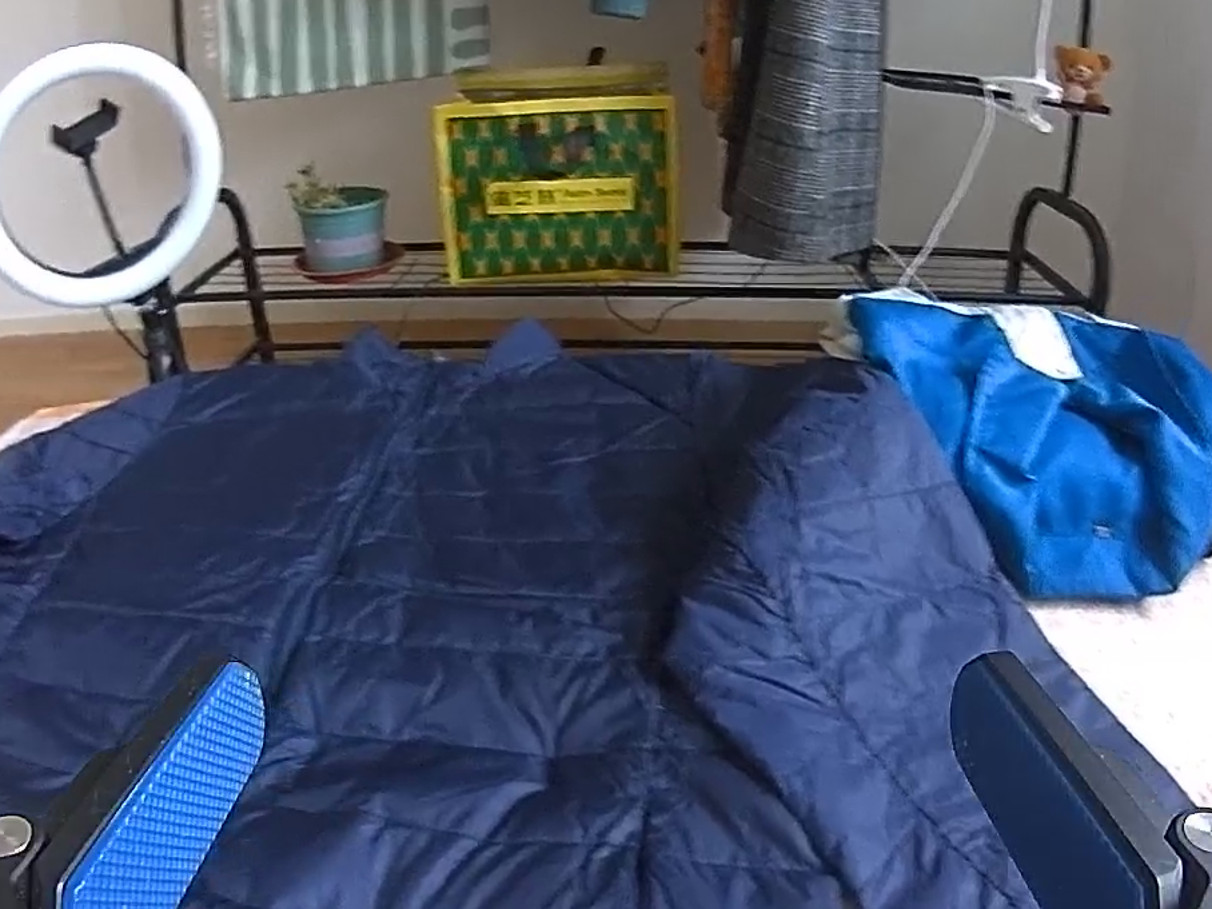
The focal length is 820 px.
Query: Does the yellow-green patterned box fit in 60 cm of space side to side?
Result: Yes
